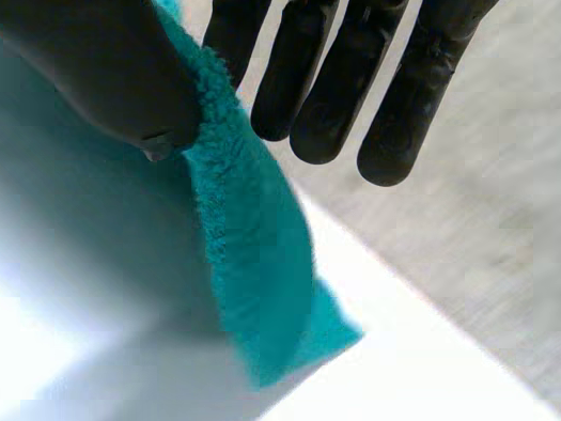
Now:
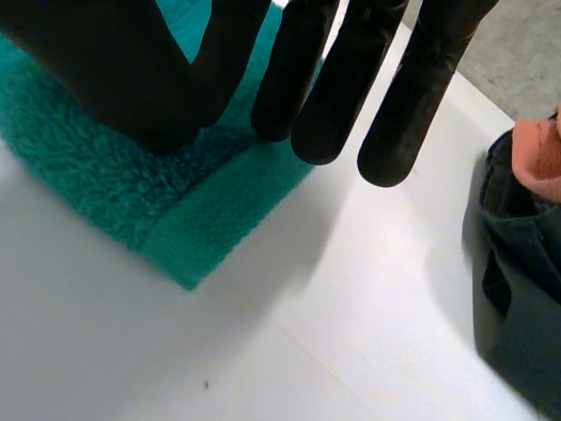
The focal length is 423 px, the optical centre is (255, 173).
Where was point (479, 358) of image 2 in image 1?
out of view
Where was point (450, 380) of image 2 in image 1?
out of view
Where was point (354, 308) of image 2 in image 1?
out of view
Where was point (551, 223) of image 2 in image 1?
out of view
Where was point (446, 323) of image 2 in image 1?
out of view
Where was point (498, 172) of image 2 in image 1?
out of view
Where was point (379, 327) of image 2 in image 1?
out of view
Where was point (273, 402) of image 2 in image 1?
out of view
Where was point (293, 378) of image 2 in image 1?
out of view
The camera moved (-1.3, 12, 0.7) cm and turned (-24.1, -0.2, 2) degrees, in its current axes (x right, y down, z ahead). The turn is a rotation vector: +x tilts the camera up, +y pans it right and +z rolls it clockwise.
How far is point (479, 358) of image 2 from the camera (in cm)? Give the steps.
In image 1: out of view, so can't triangulate
Depth ~ 17.5 cm
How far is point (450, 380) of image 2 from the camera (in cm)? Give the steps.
In image 1: out of view, so can't triangulate
Depth ~ 15.7 cm
